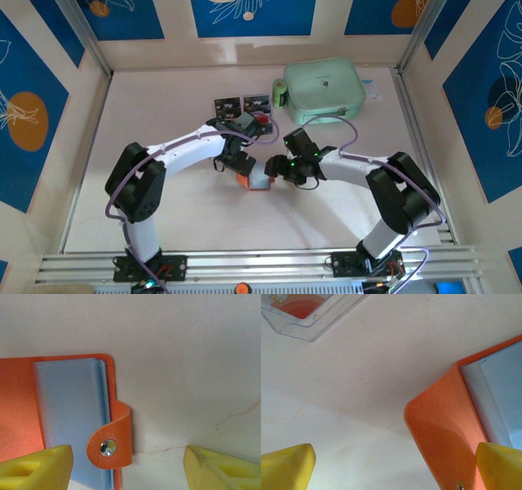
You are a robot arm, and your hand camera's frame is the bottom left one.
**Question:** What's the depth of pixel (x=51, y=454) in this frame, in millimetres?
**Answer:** Pixel (x=51, y=454) sits about 79 millimetres away.

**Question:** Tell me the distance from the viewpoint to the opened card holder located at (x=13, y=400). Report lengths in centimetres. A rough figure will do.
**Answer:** Estimated at 13 centimetres.

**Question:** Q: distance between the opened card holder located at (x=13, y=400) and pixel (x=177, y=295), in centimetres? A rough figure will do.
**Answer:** I'd say 14 centimetres.

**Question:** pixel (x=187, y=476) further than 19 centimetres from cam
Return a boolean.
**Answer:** false

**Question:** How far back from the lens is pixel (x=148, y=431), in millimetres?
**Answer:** Approximately 106 millimetres.

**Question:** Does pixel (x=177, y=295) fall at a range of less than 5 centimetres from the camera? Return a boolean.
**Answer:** false

